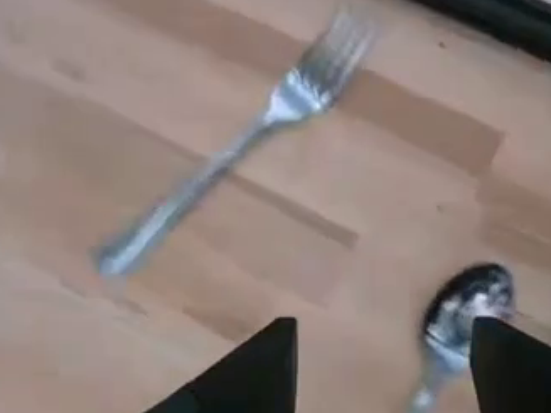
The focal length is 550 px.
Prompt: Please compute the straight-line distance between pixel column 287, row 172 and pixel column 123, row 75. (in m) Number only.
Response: 0.111

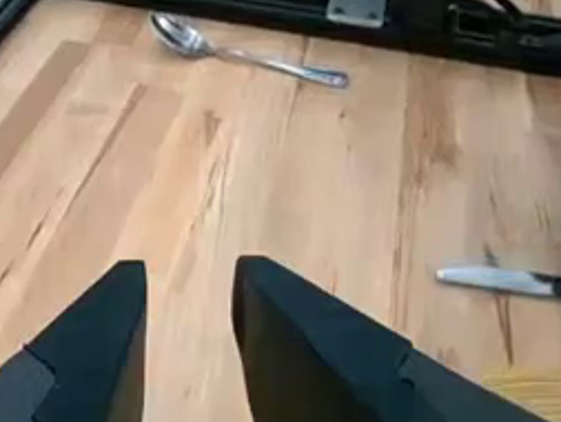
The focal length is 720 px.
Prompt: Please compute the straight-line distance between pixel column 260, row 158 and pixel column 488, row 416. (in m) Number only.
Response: 0.492

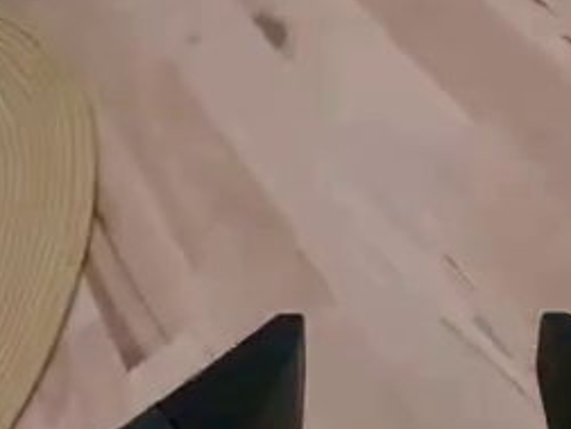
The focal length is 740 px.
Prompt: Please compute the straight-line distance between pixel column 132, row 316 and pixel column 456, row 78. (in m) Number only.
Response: 0.172

